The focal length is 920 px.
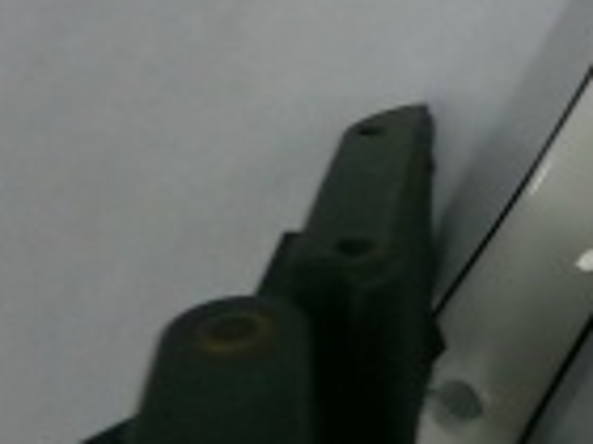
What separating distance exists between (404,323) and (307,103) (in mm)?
45

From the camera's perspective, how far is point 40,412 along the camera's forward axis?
0.125 metres

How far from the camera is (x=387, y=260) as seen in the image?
2.84 inches

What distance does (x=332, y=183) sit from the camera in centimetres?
8.4

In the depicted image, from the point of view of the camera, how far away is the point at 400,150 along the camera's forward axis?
8.6cm

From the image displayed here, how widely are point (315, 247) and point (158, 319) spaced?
48 mm

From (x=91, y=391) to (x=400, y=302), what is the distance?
0.063 metres

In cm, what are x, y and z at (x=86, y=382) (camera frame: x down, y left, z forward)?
(1.9, 2.4, 12.3)

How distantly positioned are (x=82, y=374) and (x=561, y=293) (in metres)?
0.060

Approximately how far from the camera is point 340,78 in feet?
0.359

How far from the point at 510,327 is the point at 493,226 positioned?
0.039 feet

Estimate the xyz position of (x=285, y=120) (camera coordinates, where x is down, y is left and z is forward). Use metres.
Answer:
(-0.012, 0.001, 0.112)

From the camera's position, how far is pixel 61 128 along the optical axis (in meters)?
0.118

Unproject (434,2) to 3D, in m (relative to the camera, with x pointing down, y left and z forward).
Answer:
(-0.026, -0.016, 0.105)

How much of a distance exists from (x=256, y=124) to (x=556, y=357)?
0.149 ft

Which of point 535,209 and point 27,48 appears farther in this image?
point 27,48

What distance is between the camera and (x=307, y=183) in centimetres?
11.3

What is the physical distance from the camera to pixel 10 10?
11.7cm

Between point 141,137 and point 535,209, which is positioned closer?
point 535,209

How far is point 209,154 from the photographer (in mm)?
115
